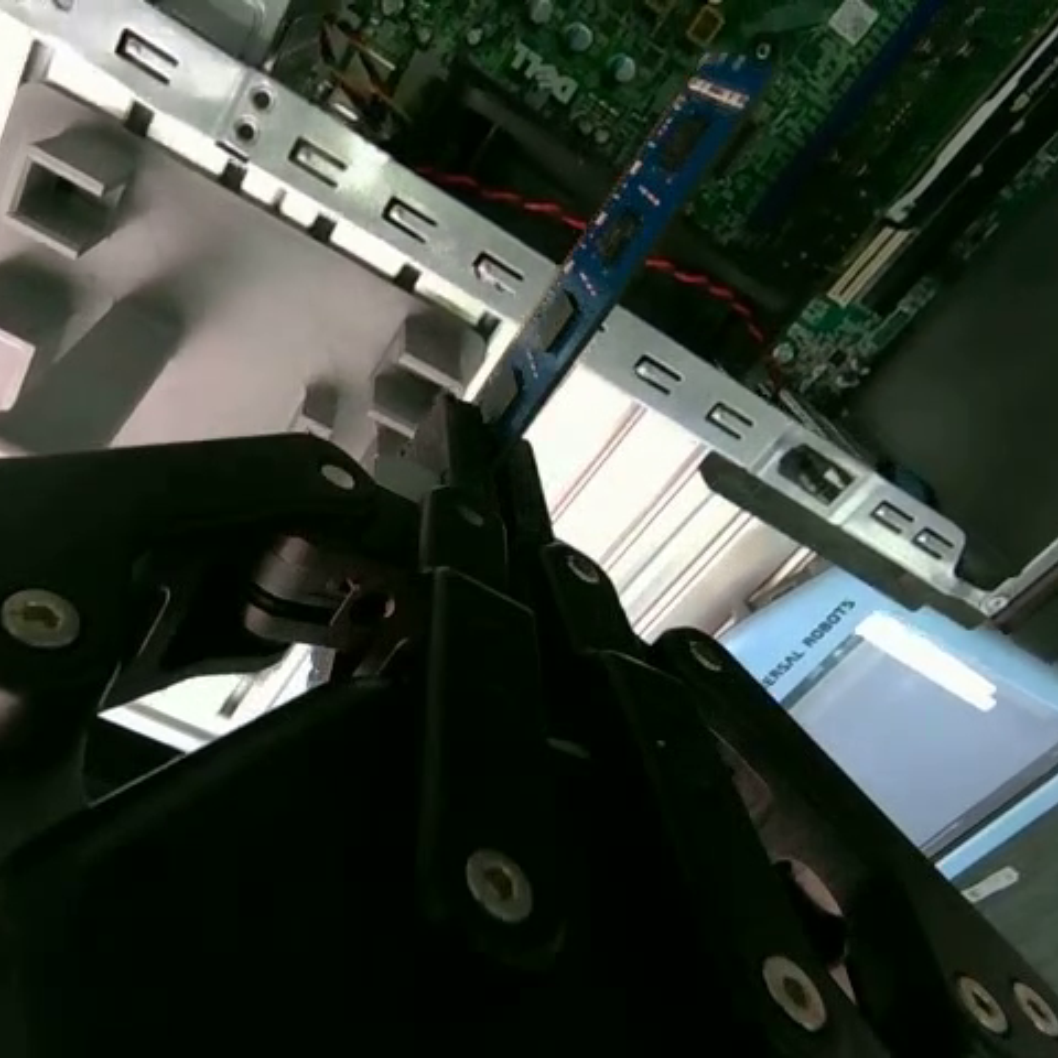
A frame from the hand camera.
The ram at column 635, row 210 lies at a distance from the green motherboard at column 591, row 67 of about 20 cm.
